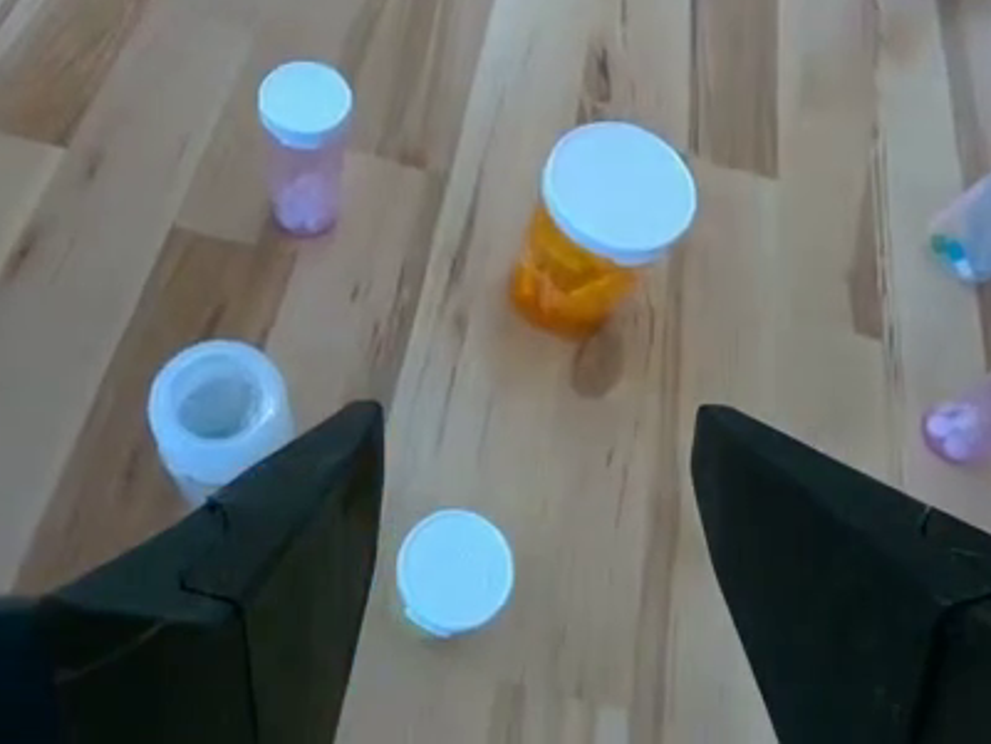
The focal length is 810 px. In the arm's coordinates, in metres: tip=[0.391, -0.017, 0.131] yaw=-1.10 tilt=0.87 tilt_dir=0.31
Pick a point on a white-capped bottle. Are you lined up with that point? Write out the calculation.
White-capped bottle: pixel (454, 571)
Spot straight below the gripper: (462, 563)
Gap right in the picture ≈ -0.002 m
Gap up in the picture ≈ -0.001 m
Picture right, in the arm's axes = (cos(yaw), sin(yaw)) = (cos(-1.10), sin(-1.10)) = (0.454, -0.891)
Picture up, in the arm's axes = (-sin(yaw), cos(yaw)) = (0.891, 0.454)
Move = gap right · picture right + gap up · picture up = -0.002 · (0.454, -0.891) + (-0.001) · (0.891, 0.454) = (-0.002, 0.001) m
Target = tip + move = (0.391, -0.017) + (-0.002, 0.001) = (0.389, -0.016) m
Distance to move = √((-0.002)² + 0.001²) = 0.002 m
Lined up (within 0.02 m)? 0.002 < 0.02, so yes
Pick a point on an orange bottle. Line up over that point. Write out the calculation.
Orange bottle: pixel (605, 224)
Spot straight below the gripper: (462, 563)
Gap right in the picture ≈ 0.039 m
Gap up in the picture ≈ 0.092 m
Picture right, in the arm's axes = (cos(yaw), sin(yaw)) = (cos(-1.10), sin(-1.10)) = (0.454, -0.891)
Picture up, in the arm's axes = (-sin(yaw), cos(yaw)) = (0.891, 0.454)
Move = gap right · picture right + gap up · picture up = 0.039 · (0.454, -0.891) + 0.092 · (0.891, 0.454) = (0.100, 0.007) m
Target = tip + move = (0.391, -0.017) + (0.100, 0.007) = (0.491, -0.010) m
Distance to move = √(0.100² + 0.007²) = 0.100 m
Lined up to begin with (within 0.02 m)? 0.100 ≥ 0.02, so no
